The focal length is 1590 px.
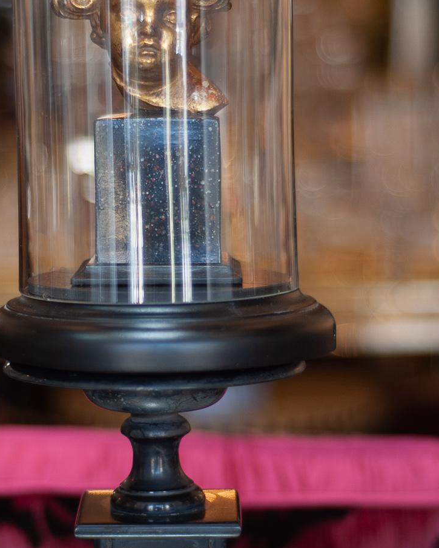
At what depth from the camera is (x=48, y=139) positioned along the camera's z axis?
1.33 metres

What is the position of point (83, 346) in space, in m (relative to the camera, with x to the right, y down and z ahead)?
(-0.09, 0.05, 1.11)

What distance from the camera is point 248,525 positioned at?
5.78ft

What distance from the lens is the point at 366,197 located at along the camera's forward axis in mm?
4087

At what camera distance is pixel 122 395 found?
1.15m

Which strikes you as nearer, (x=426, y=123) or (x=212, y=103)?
(x=212, y=103)

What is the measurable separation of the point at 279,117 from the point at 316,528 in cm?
57

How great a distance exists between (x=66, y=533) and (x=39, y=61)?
2.13 ft

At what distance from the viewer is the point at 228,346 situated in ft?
3.63

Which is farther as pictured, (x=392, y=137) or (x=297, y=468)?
(x=392, y=137)

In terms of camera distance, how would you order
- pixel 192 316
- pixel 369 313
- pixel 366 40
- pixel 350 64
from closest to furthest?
pixel 192 316, pixel 369 313, pixel 350 64, pixel 366 40

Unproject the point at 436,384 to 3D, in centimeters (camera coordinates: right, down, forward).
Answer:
(52, 27, 385)

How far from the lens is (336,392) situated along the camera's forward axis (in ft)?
12.3

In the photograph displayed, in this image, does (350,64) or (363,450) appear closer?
(363,450)

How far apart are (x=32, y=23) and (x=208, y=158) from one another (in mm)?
236

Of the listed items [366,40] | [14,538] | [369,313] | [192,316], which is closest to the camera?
[192,316]

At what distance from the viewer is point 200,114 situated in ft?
3.95

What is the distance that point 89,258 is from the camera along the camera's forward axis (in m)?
1.24

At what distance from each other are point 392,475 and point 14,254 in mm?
2187

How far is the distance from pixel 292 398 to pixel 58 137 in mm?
2417

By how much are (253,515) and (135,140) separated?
2.28 feet

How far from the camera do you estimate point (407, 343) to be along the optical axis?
3.66 metres

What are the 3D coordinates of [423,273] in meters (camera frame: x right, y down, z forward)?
(0.48, 0.00, 3.74)
